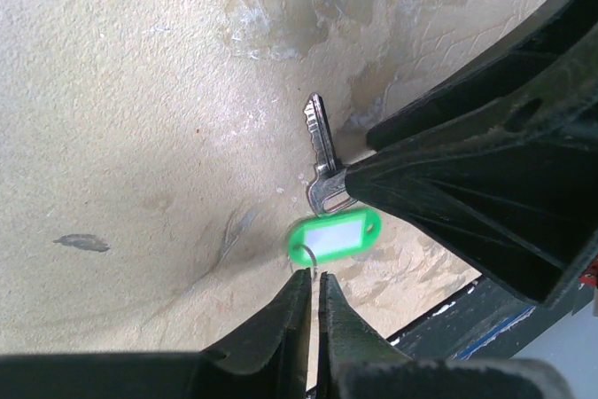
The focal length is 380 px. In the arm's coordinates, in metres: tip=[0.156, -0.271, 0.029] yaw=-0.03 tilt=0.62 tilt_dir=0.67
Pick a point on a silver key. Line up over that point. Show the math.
Silver key: at (328, 183)
Going straight down, the gripper lands at: (291, 250)
Gap right in the picture ≈ 0.018 m
Gap up in the picture ≈ 0.029 m
Picture right, in the arm's axes = (cos(yaw), sin(yaw)) = (cos(-0.03), sin(-0.03)) = (1.000, -0.030)
Picture up, in the arm's axes = (-sin(yaw), cos(yaw)) = (0.030, 1.000)
Move = gap right × picture right + gap up × picture up = 0.018 × (1.000, -0.030) + 0.029 × (0.030, 1.000) = (0.019, 0.028) m
Target = tip + move = (0.156, -0.271) + (0.019, 0.028) = (0.175, -0.243) m
Length of the move = √(0.019² + 0.028²) = 0.034 m
Already lined up (within 0.02 m)? 0.034 ≥ 0.02, so no
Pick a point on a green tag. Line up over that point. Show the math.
Green tag: at (338, 235)
Going straight down, the gripper lands at: (291, 250)
Gap right in the picture ≈ 0.023 m
Gap up in the picture ≈ 0.003 m
Picture right, in the arm's axes = (cos(yaw), sin(yaw)) = (cos(-0.03), sin(-0.03)) = (1.000, -0.030)
Picture up, in the arm's axes = (-sin(yaw), cos(yaw)) = (0.030, 1.000)
Move = gap right × picture right + gap up × picture up = 0.023 × (1.000, -0.030) + 0.003 × (0.030, 1.000) = (0.023, 0.002) m
Target = tip + move = (0.156, -0.271) + (0.023, 0.002) = (0.179, -0.269) m
Length of the move = √(0.023² + 0.002²) = 0.023 m
Already lined up (within 0.02 m)? 0.023 ≥ 0.02, so no
